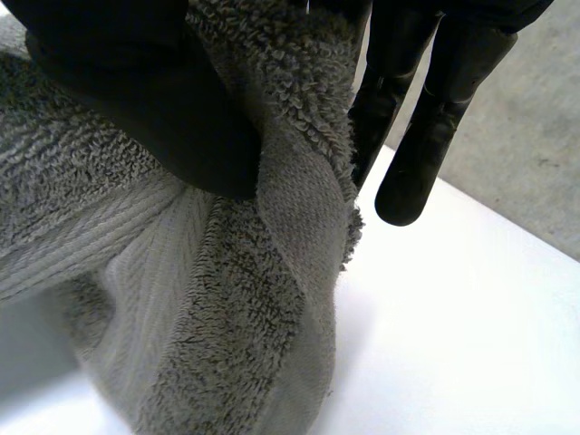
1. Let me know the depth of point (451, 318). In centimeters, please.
39.9 cm from the camera.
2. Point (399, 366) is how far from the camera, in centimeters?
That's 35.3 cm.
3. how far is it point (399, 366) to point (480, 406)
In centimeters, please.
8.4 cm
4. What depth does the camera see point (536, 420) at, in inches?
Roughly 13.3 in from the viewpoint.
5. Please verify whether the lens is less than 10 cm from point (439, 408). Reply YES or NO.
NO
